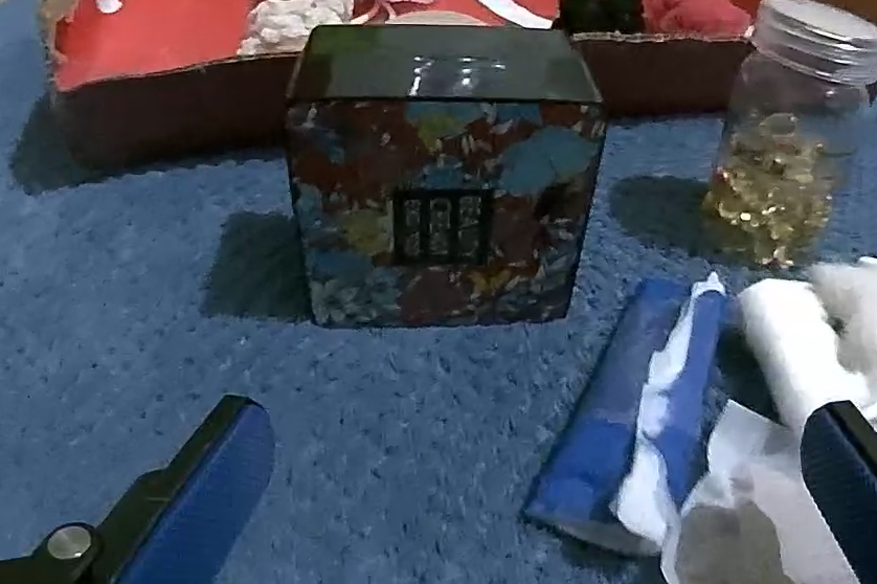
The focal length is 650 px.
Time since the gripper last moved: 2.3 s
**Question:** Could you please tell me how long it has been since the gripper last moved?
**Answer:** 2.3 s

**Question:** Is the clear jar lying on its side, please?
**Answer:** No, the jar is standing upright.

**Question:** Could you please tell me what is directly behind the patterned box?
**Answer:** An open box with a red interior is behind it.

**Question:** Does a 40 millimeters opening suffice to grasp the dark patterned tin at (446, 182) across its width? Yes or no?
**Answer:** no

**Question:** How far from the camera would you say the white roll at (796, 350) is? Measure in mm. A rough figure will do. Digits only.
**Answer:** 145

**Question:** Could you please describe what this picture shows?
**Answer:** A gripper's two blue-padded jaws reach over a blue, carpet-like surface holding a dark patterned box, a clear jar of gold-coloured pieces, a blue packet and some white material, with an open red-lined box behind them.

